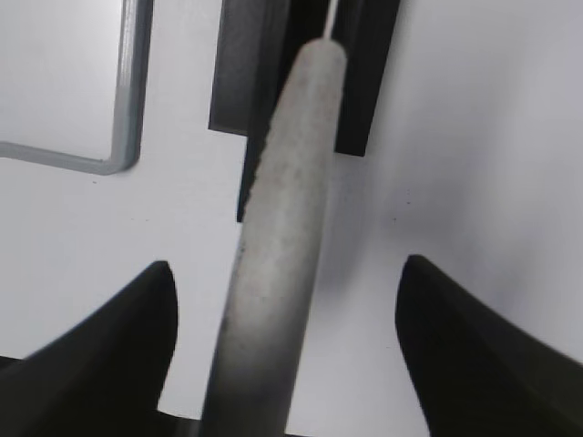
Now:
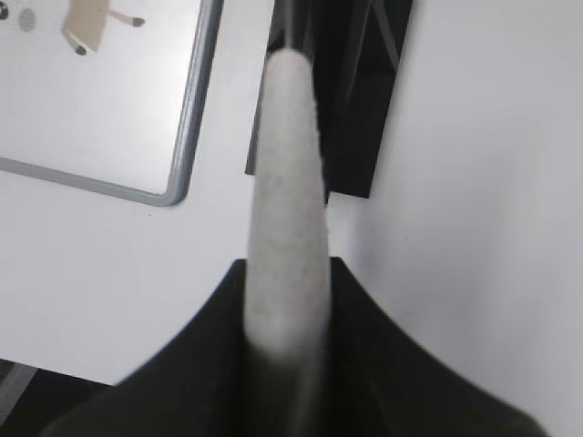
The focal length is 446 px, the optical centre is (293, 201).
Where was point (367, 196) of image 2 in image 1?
[363, 153]
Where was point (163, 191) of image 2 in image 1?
[108, 156]
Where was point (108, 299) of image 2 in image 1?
[60, 278]
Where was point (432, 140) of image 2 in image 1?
[444, 81]
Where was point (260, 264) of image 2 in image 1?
moved
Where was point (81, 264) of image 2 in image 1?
[21, 241]
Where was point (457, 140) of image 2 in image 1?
[476, 80]
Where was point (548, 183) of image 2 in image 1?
[581, 131]
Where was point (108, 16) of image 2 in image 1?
out of view
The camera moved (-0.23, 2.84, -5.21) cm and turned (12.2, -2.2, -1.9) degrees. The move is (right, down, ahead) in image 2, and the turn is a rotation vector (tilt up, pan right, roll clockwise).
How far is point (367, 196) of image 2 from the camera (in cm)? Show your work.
Match in image 1: (363, 153)
Lens distortion: small
With the camera's turn undone = (363, 153) rotated by (-12.2, 2.2, 1.9) degrees = (381, 251)
Disparity in y = 251 - 196 = 55 px
Pixels from centre = 251 - 201 = 50 px
Depth = (focal length * move down - pixels from centre * move ahead) / disparity = (446 * 2.84 - 50 * (-5.21)) / 55 = (1266.64 - (-260.5)) / 55 = 1527.14 / 55 = 27.8 cm
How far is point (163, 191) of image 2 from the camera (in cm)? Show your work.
Match in image 1: (108, 156)
Lens distortion: small
With the camera's turn undone = (108, 156) rotated by (-12.2, 2.2, 1.9) degrees = (128, 246)
Disparity in y = 246 - 191 = 55 px
Pixels from centre = 246 - 201 = 45 px
Depth = (focal length * move down - pixels from centre * move ahead) / disparity = (446 * 2.84 - 45 * (-5.21)) / 55 = (1266.64 - (-234.45)) / 55 = 1501.09 / 55 = 27.3 cm
